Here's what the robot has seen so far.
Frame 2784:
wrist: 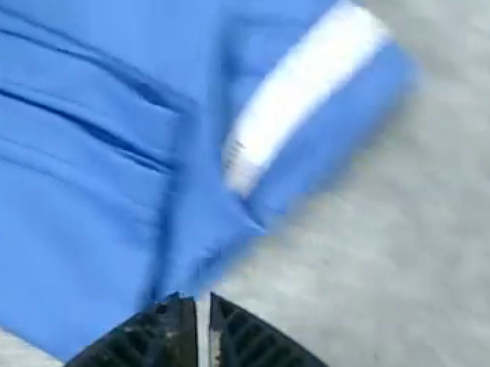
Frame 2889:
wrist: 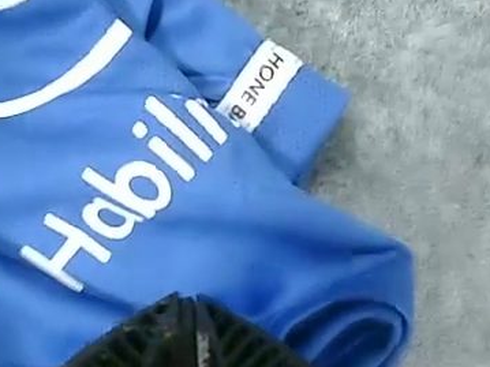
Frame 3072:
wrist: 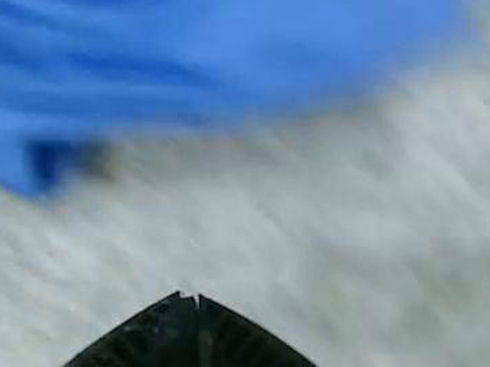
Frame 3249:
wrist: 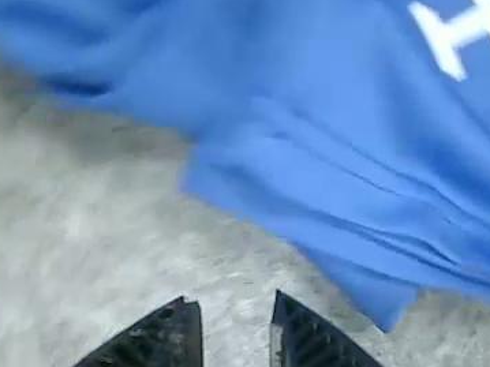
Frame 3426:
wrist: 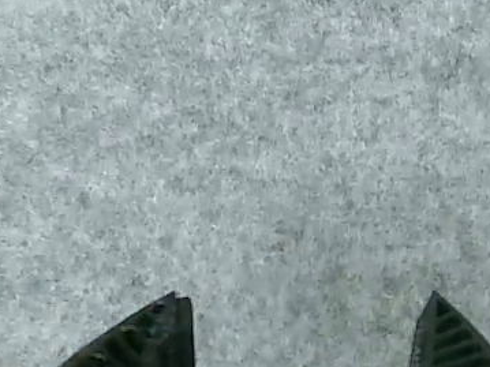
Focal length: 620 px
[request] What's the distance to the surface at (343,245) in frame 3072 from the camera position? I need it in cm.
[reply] 16.3 cm.
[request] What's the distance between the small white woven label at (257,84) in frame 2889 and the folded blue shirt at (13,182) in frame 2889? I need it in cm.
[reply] 6.2 cm.
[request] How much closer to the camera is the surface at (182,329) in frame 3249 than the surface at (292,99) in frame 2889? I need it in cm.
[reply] 3.2 cm.
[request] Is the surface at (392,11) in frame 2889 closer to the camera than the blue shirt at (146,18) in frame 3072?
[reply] No.
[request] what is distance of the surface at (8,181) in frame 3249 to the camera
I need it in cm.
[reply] 17.2 cm.
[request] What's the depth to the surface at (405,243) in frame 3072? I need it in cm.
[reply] 16.4 cm.
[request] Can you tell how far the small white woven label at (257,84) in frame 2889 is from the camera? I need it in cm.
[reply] 15.3 cm.
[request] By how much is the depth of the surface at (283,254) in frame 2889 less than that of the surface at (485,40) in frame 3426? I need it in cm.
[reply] 2.7 cm.
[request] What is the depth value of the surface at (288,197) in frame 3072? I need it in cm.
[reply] 15.8 cm.
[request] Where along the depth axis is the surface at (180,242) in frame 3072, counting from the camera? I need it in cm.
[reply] 16.0 cm.
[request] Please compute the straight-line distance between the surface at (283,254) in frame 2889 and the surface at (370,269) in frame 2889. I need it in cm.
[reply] 2.2 cm.
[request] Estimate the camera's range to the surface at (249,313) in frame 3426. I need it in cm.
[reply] 16.0 cm.
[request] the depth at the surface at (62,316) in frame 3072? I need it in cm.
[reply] 16.4 cm.
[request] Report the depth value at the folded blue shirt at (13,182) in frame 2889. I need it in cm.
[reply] 14.5 cm.
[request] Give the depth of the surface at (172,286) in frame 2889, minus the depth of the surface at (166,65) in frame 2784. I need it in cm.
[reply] -3.6 cm.
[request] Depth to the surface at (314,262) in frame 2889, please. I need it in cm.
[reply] 14.8 cm.
